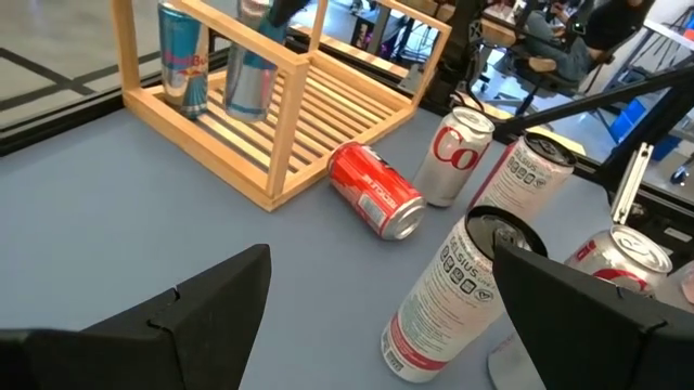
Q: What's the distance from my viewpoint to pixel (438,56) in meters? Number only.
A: 0.583
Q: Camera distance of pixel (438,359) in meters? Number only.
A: 0.249
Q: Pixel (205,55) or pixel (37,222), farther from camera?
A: pixel (205,55)
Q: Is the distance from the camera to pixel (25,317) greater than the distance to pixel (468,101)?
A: No.
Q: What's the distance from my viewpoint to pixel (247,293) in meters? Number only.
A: 0.087
